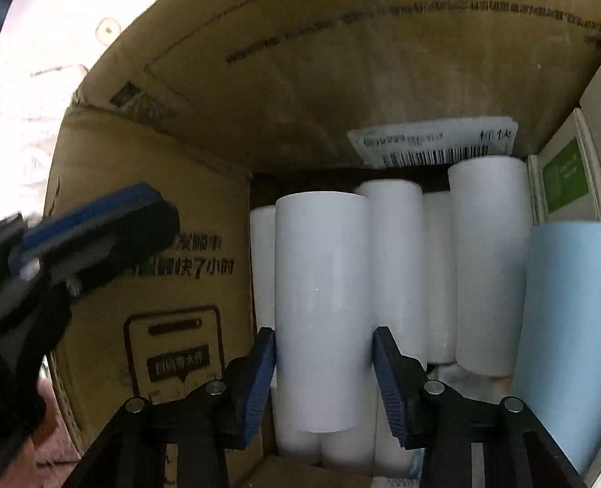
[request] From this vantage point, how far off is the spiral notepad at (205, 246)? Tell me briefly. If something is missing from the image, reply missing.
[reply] missing
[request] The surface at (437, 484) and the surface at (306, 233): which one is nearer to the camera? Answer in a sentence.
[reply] Out of the surface at (437, 484) and the surface at (306, 233), closest to the camera is the surface at (437, 484).
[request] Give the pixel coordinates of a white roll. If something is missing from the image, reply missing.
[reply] (322, 299)
